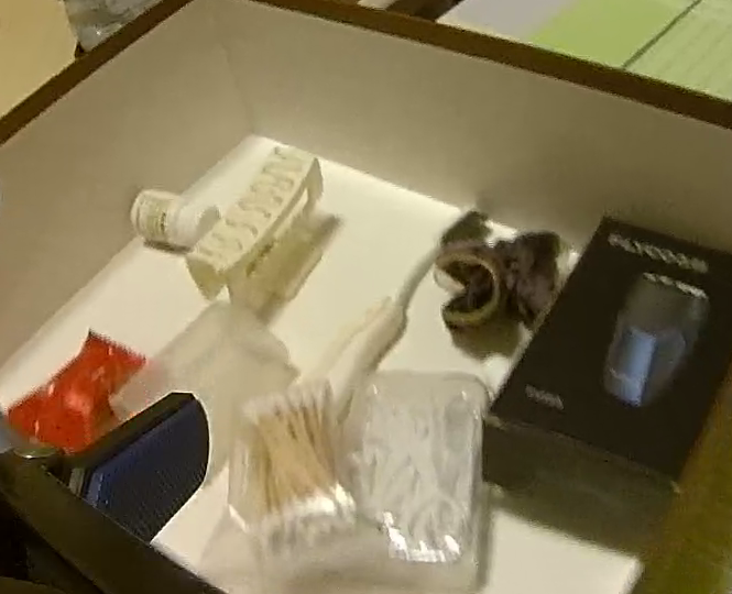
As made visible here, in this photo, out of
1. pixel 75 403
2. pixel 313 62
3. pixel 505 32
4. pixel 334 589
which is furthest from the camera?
pixel 505 32

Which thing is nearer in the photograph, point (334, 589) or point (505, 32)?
point (334, 589)

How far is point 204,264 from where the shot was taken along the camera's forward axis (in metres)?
0.38

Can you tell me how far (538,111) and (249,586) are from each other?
233 mm

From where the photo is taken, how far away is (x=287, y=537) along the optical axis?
28.2 cm

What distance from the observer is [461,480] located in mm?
309

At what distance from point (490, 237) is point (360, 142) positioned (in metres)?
0.09

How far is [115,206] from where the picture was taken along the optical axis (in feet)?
1.42

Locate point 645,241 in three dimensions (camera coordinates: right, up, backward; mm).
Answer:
(117, 22, -334)

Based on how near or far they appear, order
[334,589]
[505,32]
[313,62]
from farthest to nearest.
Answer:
[505,32], [313,62], [334,589]

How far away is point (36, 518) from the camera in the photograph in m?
0.08

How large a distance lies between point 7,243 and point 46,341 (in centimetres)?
6.1

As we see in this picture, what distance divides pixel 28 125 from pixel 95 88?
4.3 centimetres

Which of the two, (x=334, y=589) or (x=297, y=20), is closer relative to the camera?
(x=334, y=589)

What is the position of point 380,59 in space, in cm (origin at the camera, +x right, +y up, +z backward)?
(0.6, 11.2, -38.3)

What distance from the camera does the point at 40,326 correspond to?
1.364 ft

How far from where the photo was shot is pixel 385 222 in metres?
0.43

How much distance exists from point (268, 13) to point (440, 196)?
132mm

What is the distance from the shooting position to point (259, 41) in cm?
42.9

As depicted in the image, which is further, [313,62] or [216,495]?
[313,62]

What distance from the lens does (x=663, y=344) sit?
291 millimetres

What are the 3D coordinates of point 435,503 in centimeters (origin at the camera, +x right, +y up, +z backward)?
(2.5, -7.8, -30.4)

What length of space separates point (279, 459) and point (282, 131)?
9.31 inches
